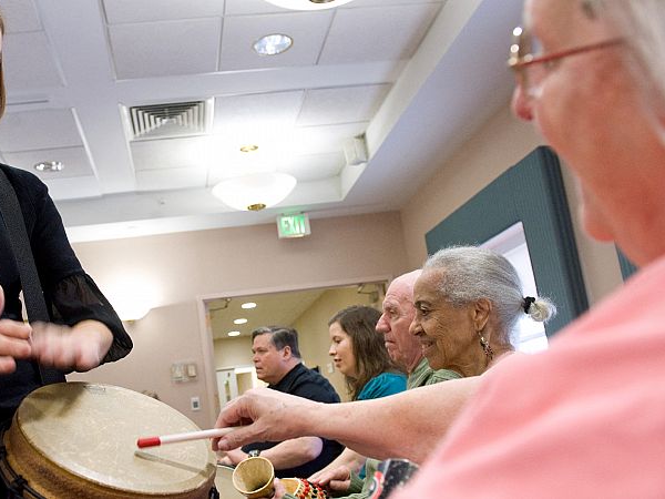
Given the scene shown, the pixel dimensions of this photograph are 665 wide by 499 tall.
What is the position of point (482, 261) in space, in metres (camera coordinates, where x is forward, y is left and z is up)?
(2.39, -0.44, -0.03)

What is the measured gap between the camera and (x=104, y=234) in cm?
704

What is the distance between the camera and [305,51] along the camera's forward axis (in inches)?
176

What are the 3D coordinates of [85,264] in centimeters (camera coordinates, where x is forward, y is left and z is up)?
(712, 221, -13)

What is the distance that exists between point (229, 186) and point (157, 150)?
58 centimetres

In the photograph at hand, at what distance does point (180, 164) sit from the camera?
20.1ft

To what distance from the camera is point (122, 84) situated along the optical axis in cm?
453

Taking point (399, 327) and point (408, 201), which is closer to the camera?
point (399, 327)

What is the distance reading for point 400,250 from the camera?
7500mm

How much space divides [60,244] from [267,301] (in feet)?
32.9

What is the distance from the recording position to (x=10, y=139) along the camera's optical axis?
5128mm

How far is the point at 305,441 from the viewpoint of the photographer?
356 cm

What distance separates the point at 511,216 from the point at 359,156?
1.34 metres

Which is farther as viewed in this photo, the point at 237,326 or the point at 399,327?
the point at 237,326

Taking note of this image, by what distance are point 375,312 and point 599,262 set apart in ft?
4.08

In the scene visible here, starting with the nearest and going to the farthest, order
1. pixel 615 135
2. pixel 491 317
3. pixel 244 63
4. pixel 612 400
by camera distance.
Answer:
pixel 612 400
pixel 615 135
pixel 491 317
pixel 244 63

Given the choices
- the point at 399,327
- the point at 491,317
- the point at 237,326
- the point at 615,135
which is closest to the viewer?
the point at 615,135

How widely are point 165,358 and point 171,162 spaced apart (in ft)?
6.35

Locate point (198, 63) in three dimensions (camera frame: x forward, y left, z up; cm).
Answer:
(444, 74, 103)

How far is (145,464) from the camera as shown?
122cm

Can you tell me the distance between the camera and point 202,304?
23.5 ft

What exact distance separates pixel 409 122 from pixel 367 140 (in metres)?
0.82

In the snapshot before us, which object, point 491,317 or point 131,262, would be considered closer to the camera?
point 491,317
